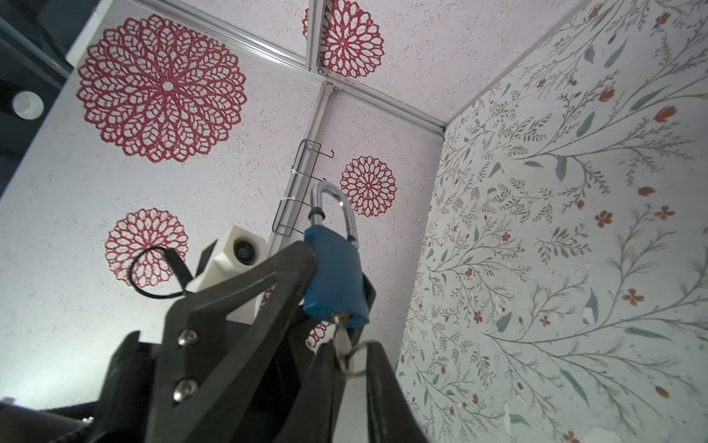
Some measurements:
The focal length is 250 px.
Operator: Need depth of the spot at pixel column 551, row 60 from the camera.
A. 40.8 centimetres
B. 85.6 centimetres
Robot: A
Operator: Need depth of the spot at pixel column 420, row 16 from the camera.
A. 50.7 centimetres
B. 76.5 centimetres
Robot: A
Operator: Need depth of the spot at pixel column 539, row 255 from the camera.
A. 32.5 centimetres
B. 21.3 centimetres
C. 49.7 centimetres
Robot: A
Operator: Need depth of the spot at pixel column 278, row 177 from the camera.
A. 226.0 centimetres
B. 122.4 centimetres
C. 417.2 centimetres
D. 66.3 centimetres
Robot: D
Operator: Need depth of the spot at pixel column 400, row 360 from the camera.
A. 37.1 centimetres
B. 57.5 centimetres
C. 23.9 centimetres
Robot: B
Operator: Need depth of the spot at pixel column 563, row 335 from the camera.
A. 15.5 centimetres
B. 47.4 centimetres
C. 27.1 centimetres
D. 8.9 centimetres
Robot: C
